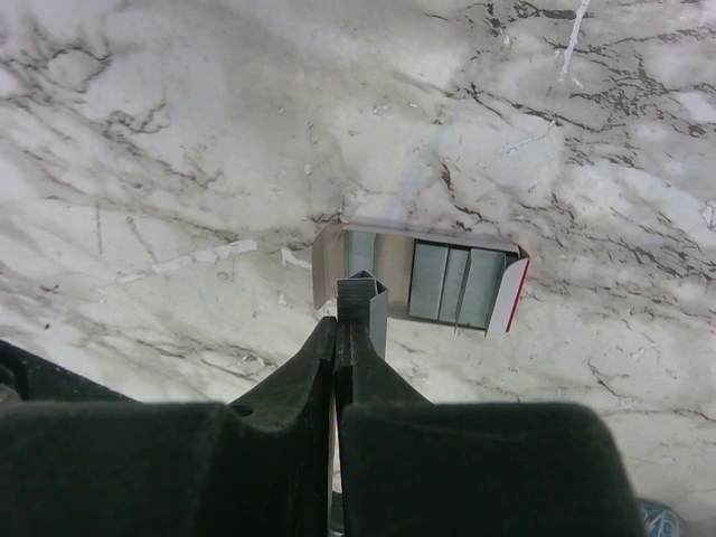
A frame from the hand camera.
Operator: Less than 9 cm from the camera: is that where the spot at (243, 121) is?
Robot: No
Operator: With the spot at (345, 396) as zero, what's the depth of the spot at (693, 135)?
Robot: 5.0 cm
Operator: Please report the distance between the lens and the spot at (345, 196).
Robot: 17.2 cm
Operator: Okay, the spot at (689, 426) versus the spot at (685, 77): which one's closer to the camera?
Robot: The spot at (685, 77)
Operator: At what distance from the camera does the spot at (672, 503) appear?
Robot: 23.7 cm
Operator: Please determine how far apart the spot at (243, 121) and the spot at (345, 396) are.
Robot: 11.9 cm
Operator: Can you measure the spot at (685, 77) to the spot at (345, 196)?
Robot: 11.3 cm
